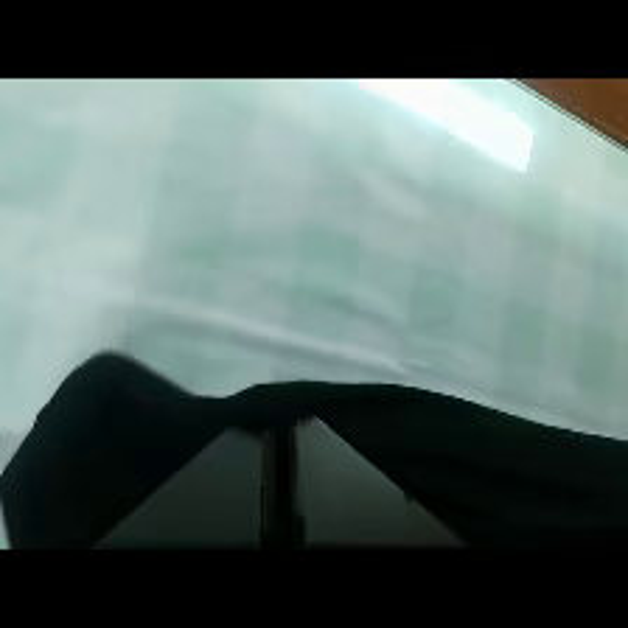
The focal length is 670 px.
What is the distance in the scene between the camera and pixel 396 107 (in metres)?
0.399

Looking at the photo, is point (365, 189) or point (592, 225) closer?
point (365, 189)

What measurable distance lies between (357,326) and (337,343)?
0.017m

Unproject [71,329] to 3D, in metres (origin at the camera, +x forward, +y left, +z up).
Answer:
(0.297, 0.097, -0.002)

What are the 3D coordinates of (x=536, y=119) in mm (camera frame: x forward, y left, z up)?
(460, -167, 141)

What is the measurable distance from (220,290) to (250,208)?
46 mm

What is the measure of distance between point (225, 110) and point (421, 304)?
0.157m

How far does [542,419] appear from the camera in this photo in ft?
1.462

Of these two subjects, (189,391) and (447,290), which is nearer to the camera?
(189,391)

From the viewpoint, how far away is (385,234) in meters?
0.389

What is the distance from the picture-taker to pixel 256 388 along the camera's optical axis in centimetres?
34.0

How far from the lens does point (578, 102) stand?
482mm

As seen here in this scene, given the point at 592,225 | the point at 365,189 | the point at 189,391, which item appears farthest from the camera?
the point at 592,225

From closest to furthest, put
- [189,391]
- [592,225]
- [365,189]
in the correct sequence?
1. [189,391]
2. [365,189]
3. [592,225]

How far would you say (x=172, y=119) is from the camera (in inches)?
12.99

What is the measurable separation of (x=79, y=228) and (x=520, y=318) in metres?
0.283

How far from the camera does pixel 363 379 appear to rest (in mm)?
375

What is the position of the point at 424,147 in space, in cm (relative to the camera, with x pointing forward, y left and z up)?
(40.8, -8.0, 10.8)

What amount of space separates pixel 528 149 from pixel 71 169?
303 millimetres

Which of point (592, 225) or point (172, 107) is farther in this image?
point (592, 225)

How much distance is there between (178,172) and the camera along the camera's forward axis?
328mm

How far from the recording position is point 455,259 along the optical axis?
41.5 cm

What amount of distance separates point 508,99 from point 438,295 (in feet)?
0.489
